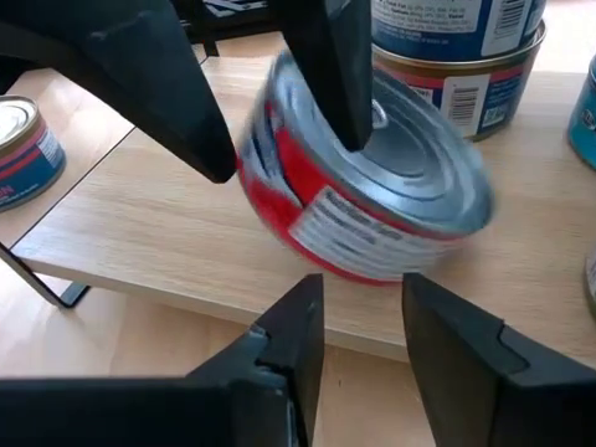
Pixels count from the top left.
depth of the blue-and-white can at (461, 50)
(A) 16 centimetres (B) 10 centimetres
A
Let me know how far beyond the spot at (519, 334) the spot at (27, 27) sits along the viewing direction.
(A) 1 centimetre (B) 4 centimetres (C) 2 centimetres (D) 7 centimetres
C
Estimate how far the blue-and-white can at (461, 50) lies from the spot at (106, 216) in the physical scene.
(A) 7 centimetres (B) 4 centimetres (C) 18 centimetres (D) 11 centimetres
C
In this picture, how far from the camera is the spot at (184, 294)?
(A) 32 centimetres (B) 8 centimetres (C) 16 centimetres
C
Depth of the spot at (554, 354) from the viewer?
(A) 12 centimetres (B) 6 centimetres (C) 3 centimetres
B
I'd like the distance from the camera to the spot at (106, 216).
(A) 12 centimetres (B) 20 centimetres (C) 8 centimetres
B
Is the spot at (183, 368) more distant from the camera than 27 centimetres?
(A) No (B) Yes
A
Please determine how far apart the spot at (554, 354) and the spot at (183, 368) are.
(A) 16 centimetres (B) 31 centimetres
A
